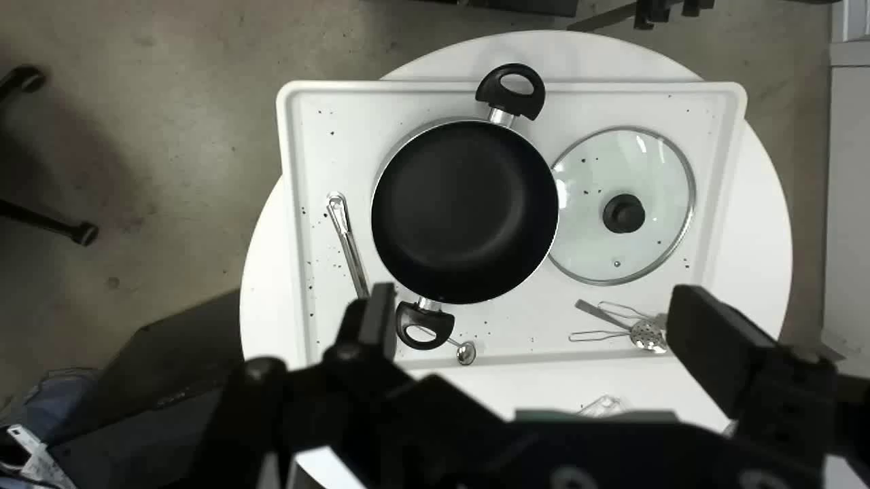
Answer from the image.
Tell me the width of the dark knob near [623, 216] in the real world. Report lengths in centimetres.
5.8 centimetres or so.
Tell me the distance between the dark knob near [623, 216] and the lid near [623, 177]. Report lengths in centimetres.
Looks like 6.0 centimetres.
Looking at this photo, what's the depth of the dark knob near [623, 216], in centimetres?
73.6 centimetres from the camera.
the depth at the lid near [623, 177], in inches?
I'd estimate 29.4 inches.
